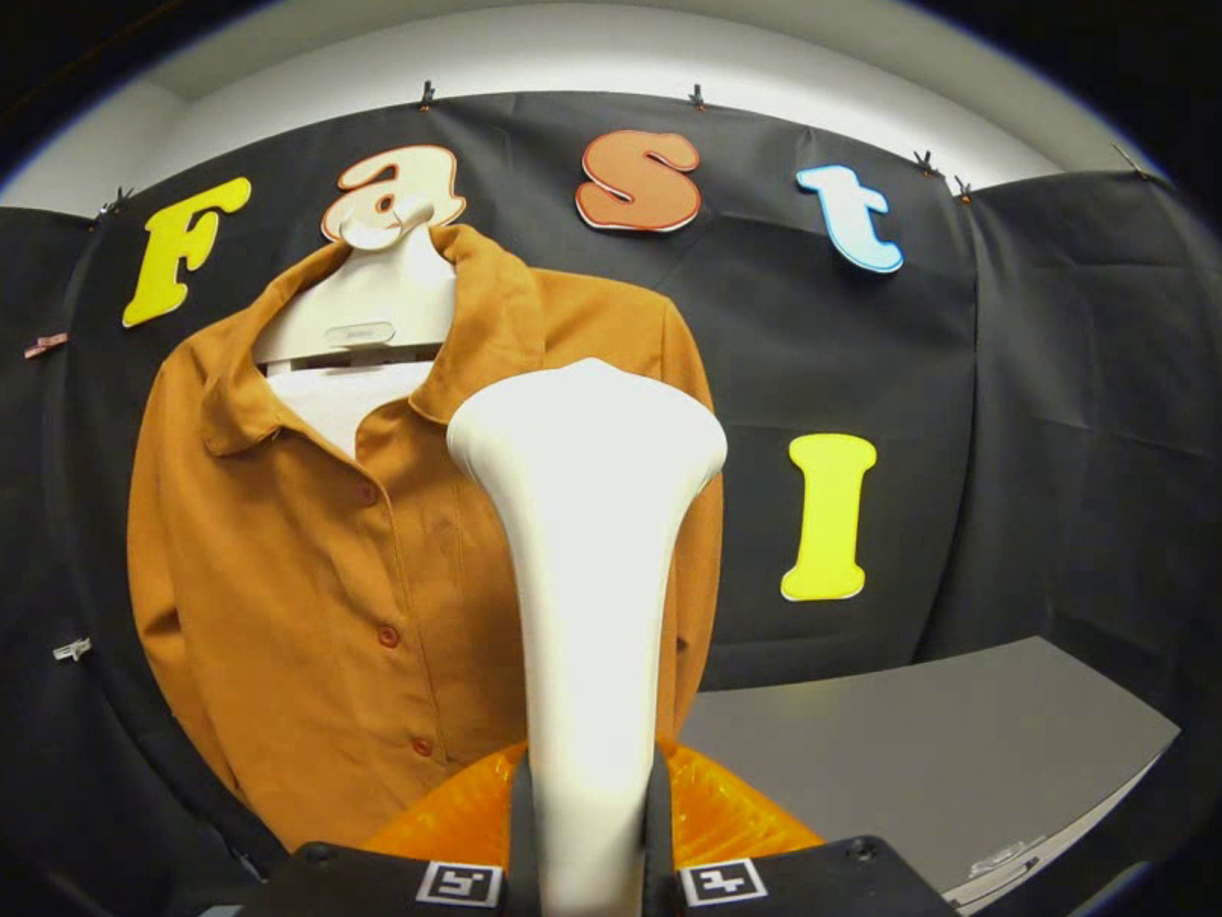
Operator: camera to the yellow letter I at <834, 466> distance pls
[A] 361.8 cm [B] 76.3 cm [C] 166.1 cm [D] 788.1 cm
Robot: B
